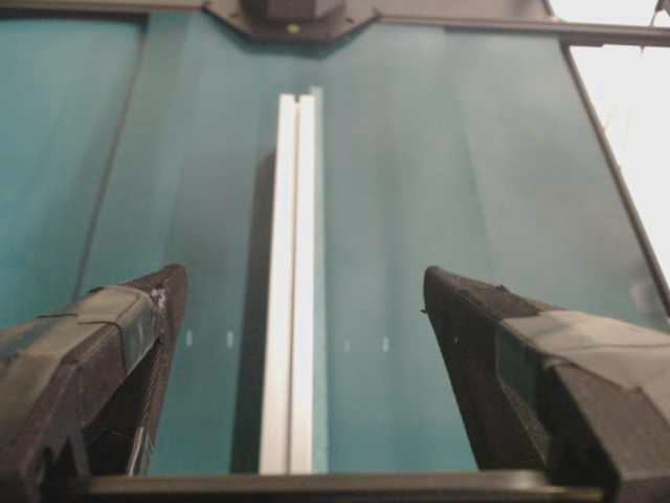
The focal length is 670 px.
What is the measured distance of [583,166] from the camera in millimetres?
631

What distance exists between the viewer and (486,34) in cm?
75.4

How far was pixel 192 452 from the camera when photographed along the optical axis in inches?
17.32

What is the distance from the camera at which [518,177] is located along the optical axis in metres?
0.614

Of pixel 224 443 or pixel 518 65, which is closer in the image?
pixel 224 443

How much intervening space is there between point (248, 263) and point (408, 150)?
19.6cm

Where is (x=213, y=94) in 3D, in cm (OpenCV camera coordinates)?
(-10.6, -14.7, 64.2)

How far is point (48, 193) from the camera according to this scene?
0.546m

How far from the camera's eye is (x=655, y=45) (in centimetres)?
79.2

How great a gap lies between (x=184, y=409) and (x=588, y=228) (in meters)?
0.372

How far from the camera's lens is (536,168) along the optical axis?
0.623 meters

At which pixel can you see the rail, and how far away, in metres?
[291, 292], 0.471 metres

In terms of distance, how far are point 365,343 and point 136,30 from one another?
426 millimetres

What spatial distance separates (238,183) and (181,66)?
0.173 m

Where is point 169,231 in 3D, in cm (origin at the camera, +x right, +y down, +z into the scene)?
(-12.4, -1.3, 53.7)

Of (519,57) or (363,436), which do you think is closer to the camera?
(363,436)

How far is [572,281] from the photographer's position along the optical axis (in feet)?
1.784
